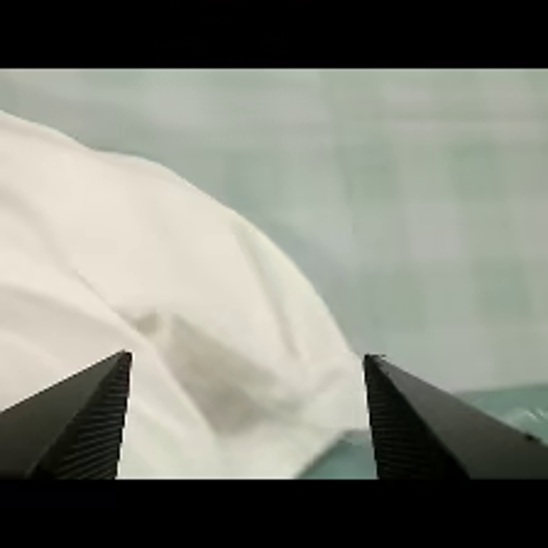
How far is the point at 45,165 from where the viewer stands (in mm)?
339

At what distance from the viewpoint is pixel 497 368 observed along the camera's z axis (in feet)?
1.251

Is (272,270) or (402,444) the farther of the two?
(272,270)

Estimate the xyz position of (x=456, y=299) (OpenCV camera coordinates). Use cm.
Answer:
(13.1, 1.1, 38.3)

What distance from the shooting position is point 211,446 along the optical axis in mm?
336

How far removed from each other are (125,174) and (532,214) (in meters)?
0.274

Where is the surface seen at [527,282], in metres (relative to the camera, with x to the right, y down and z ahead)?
(0.183, -0.001, 0.396)

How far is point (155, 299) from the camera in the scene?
1.120 ft

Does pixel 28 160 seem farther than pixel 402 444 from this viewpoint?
Yes

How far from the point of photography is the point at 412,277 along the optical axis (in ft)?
1.245

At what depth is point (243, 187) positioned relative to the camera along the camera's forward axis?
365mm

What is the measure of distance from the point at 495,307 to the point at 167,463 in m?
0.233

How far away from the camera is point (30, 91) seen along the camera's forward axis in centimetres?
34.6

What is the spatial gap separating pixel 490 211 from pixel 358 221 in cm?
9.6

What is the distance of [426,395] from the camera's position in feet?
0.326

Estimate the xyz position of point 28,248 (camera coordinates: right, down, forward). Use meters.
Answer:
(-0.124, -0.019, 0.321)

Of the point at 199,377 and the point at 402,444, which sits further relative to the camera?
the point at 199,377

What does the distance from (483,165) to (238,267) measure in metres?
0.187

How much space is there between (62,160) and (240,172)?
0.348 feet

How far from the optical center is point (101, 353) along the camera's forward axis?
0.322 metres

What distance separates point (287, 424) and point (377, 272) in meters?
0.112
